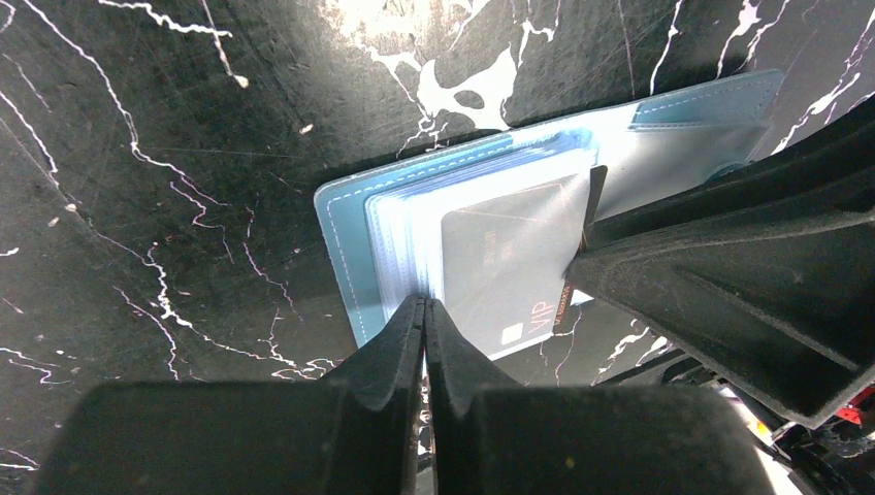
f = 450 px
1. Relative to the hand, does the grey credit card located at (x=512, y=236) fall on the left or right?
Pretty sure it's right.
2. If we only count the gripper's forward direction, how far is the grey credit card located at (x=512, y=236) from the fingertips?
Approximately 0.009 metres.
